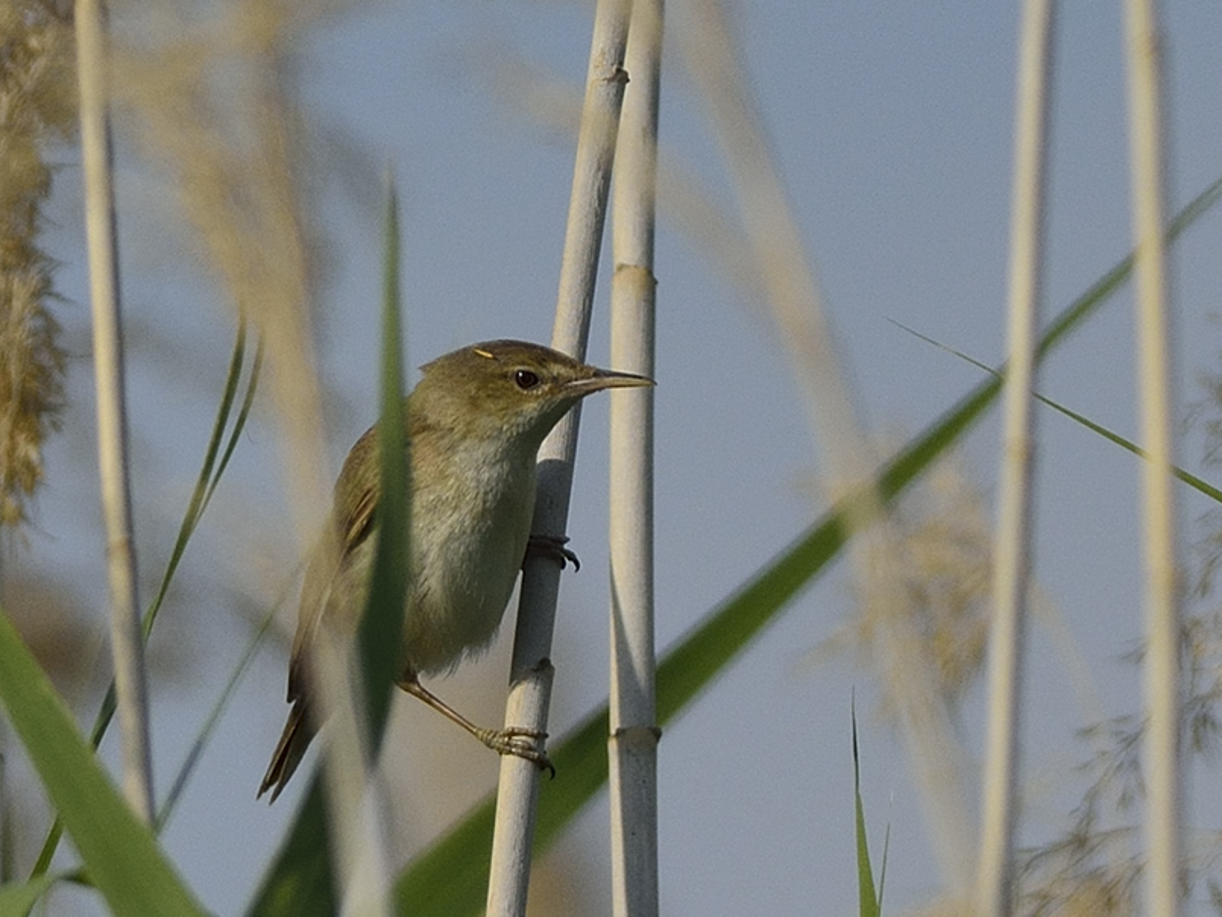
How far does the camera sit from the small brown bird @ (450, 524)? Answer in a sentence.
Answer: Its depth is about 23.3 inches.
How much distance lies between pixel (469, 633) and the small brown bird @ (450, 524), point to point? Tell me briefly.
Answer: About 1.2 inches, straight-line.
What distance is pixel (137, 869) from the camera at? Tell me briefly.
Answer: Roughly 14.1 inches.
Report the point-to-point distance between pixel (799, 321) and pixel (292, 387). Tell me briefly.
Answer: Estimated: 2.6 inches.
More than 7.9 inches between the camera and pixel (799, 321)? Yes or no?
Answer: Yes
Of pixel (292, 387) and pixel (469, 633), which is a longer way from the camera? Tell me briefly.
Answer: Pixel (469, 633), I'd say.
